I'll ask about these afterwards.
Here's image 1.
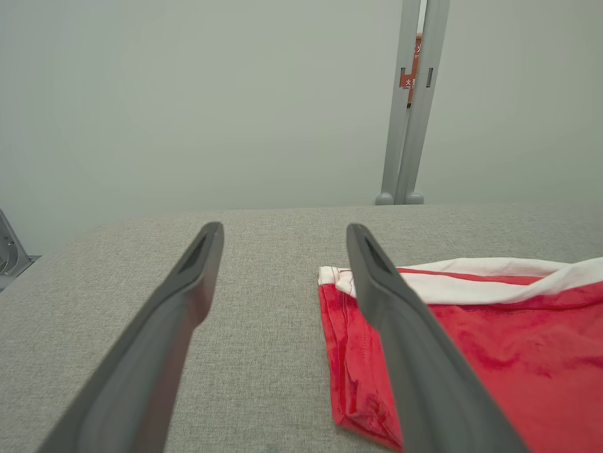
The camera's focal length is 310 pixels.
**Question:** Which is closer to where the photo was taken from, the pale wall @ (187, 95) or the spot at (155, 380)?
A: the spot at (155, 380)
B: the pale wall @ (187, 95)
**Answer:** A

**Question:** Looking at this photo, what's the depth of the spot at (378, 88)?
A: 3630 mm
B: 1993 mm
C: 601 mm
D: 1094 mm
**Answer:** C

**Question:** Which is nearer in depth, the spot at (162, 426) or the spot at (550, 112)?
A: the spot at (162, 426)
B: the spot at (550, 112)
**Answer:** A

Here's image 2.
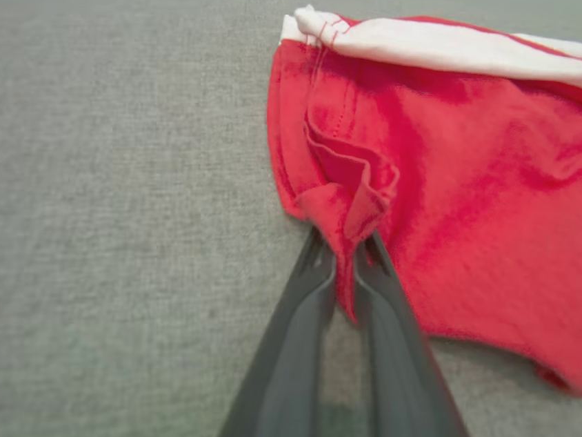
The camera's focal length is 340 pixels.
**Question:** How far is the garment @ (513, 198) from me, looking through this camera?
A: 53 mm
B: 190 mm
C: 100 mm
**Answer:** C

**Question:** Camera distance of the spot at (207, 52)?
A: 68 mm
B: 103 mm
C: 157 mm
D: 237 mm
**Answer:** C

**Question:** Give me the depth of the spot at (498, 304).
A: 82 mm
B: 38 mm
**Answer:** A

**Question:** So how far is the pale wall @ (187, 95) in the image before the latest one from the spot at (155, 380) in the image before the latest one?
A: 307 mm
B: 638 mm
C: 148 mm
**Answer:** B

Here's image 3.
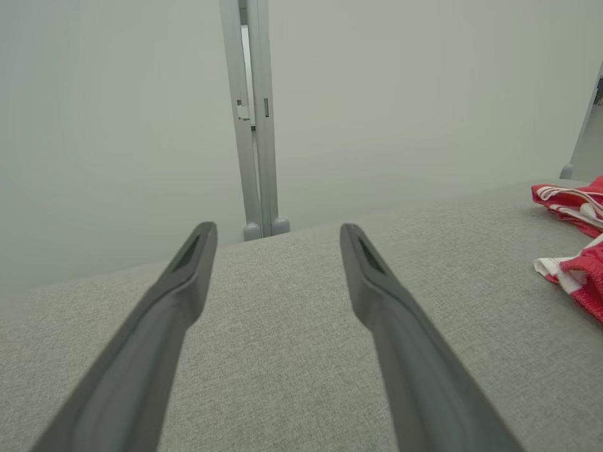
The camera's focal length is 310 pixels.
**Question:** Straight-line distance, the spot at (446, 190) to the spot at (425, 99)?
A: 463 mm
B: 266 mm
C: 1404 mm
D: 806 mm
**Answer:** B

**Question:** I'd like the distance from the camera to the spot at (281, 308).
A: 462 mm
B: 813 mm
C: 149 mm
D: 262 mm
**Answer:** D

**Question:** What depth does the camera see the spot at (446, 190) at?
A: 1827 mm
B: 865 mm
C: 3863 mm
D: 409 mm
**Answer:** B

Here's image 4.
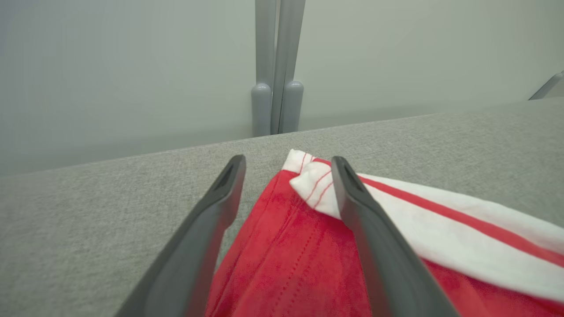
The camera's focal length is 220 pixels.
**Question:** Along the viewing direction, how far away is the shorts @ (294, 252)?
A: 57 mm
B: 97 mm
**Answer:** B

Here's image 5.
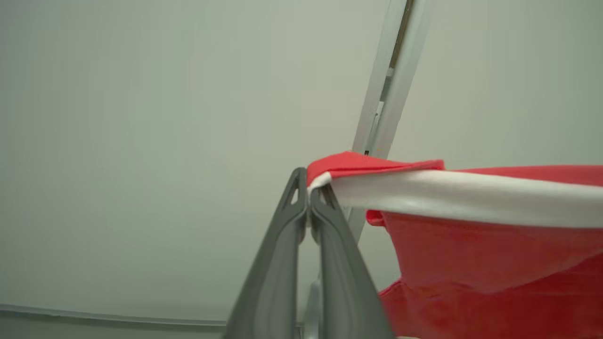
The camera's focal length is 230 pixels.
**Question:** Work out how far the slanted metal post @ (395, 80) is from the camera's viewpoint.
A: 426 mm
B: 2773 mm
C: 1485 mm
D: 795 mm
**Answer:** A

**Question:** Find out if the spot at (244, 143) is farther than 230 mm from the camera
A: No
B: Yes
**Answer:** B

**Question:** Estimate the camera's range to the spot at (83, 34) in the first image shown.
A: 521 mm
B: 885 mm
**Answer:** A

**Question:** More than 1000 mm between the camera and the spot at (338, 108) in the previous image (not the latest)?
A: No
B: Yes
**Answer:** A

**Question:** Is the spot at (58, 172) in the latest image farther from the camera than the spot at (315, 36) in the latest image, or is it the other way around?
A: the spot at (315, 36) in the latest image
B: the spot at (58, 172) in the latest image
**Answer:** B

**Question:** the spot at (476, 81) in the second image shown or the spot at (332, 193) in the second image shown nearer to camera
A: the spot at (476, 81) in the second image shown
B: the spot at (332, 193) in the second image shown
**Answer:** B

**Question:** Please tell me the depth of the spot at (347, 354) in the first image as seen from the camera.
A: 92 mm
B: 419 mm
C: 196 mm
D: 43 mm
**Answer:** C

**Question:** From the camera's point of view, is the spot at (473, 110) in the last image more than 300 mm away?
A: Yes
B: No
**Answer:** A

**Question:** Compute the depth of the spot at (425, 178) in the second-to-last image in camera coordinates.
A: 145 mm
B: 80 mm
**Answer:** A

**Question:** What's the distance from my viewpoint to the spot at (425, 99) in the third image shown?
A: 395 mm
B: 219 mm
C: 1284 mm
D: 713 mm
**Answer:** D

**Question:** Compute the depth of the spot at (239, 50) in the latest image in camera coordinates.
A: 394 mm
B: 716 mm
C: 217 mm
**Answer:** A

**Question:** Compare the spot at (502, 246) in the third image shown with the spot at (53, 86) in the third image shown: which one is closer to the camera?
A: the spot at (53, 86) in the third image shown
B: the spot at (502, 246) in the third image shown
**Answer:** B

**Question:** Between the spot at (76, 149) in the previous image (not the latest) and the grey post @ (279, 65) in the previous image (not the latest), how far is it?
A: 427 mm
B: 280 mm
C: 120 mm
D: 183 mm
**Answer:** A

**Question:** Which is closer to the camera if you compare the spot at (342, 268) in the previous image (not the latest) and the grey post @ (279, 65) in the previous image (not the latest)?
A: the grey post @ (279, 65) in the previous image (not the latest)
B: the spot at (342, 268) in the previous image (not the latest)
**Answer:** B

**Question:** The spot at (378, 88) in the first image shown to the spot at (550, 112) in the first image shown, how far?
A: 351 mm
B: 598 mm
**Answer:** A

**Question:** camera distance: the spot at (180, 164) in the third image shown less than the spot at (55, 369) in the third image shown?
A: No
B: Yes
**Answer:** A

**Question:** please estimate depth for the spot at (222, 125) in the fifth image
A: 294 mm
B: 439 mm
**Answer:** B

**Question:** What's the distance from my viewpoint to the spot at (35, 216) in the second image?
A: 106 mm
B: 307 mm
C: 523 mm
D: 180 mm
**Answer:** A

